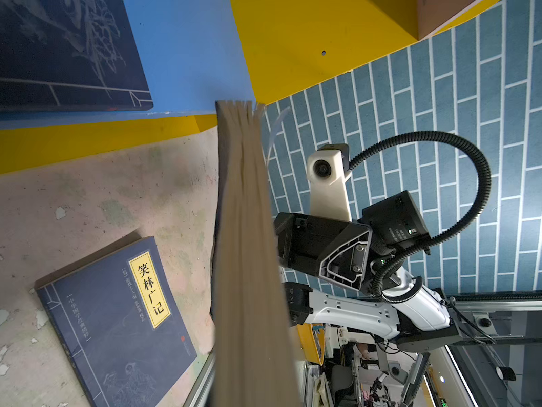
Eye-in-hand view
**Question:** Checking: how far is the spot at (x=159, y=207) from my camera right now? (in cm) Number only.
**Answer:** 34

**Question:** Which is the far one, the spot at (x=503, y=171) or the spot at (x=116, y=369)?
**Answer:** spot at (x=503, y=171)

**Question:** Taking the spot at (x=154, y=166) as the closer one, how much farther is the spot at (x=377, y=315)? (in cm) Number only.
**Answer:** 13

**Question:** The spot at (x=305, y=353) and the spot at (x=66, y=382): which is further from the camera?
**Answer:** spot at (x=305, y=353)

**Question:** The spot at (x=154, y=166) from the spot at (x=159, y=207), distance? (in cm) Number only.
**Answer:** 6

